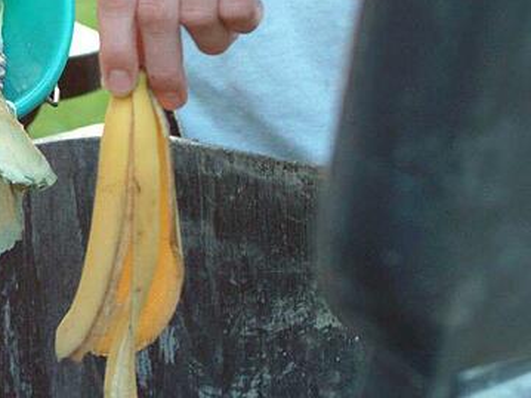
Could you estimate how far the yellow banana peel seen at <129, 246> is from the camera? [m]

1.24

